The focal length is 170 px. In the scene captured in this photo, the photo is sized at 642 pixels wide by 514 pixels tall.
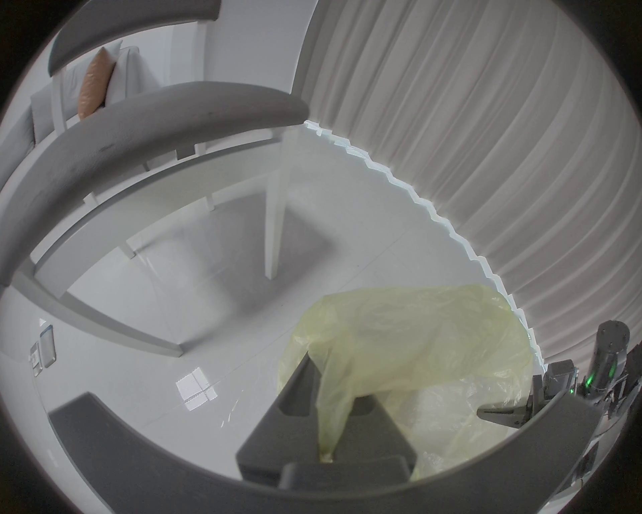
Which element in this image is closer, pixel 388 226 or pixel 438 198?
pixel 388 226

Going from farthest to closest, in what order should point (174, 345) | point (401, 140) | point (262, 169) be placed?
point (401, 140) > point (174, 345) > point (262, 169)

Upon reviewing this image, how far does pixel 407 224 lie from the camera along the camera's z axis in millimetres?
893

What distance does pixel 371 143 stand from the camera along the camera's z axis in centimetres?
119.6

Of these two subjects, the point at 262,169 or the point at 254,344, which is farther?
the point at 254,344

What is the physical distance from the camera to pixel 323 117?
4.281ft

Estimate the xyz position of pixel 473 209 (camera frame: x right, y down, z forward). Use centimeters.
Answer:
(97.1, -30.7, 86.0)

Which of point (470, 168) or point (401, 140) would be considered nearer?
point (470, 168)

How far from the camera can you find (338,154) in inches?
46.35

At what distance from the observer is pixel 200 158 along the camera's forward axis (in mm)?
135

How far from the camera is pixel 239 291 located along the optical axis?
1.498 ft

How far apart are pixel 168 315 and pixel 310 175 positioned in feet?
2.882

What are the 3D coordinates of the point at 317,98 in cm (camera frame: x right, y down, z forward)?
(-4.0, -146.4, 123.8)

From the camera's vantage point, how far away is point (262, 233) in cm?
58.7

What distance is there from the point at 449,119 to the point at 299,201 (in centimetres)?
108.4

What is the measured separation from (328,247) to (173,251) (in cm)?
53.4

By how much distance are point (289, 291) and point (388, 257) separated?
43.4 cm

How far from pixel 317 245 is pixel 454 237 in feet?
3.359

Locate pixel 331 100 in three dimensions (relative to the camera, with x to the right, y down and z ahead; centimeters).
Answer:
(8.5, -133.6, 115.6)

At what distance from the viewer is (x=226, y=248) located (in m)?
0.515

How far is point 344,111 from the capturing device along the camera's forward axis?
114.9 centimetres

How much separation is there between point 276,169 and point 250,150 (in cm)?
5.7

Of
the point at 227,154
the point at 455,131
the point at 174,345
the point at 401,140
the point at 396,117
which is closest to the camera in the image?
the point at 227,154
